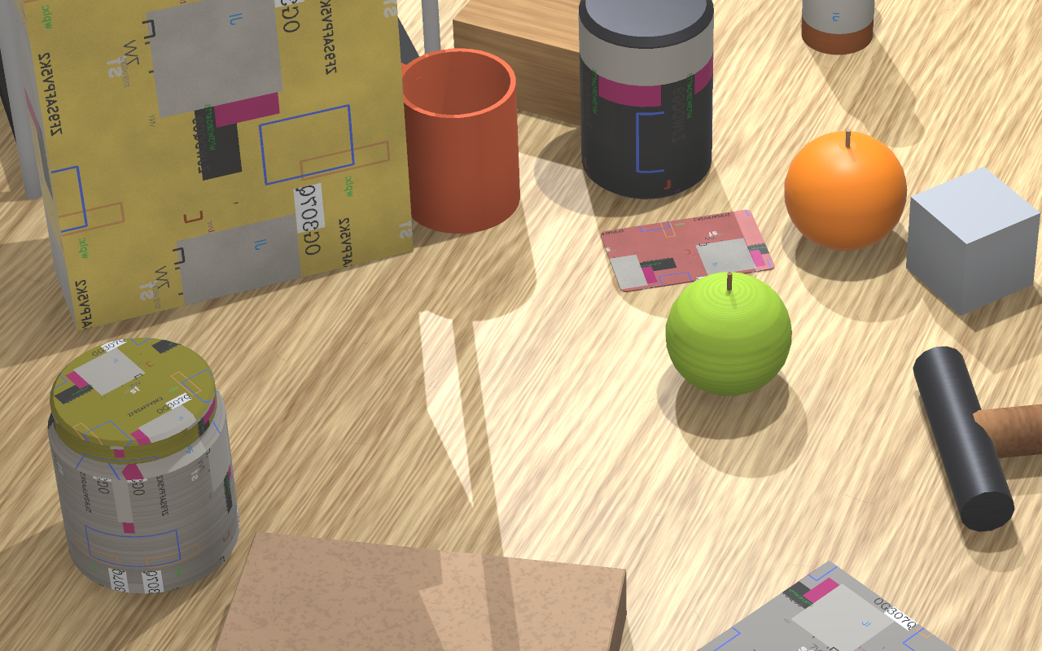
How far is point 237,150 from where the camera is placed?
1567 millimetres

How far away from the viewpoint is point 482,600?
139.5cm

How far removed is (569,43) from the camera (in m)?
1.708

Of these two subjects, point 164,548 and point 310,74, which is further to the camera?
point 310,74

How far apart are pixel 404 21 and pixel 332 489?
1.367ft

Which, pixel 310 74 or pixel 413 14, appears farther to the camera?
pixel 413 14

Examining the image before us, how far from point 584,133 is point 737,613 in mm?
354

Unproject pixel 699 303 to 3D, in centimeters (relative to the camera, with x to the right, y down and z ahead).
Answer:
(9.1, -1.1, 151.9)

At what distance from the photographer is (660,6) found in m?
1.630

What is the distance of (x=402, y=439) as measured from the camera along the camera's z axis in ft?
5.022

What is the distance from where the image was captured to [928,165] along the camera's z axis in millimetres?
1695

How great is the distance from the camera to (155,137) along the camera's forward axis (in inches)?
60.80

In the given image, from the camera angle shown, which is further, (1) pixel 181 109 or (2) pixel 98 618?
(1) pixel 181 109

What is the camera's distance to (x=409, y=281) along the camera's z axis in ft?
5.346

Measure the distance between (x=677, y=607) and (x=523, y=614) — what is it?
0.087m

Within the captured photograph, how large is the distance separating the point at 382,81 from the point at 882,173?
0.272 metres

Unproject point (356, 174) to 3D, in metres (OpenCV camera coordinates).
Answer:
(-0.088, -0.081, 1.603)
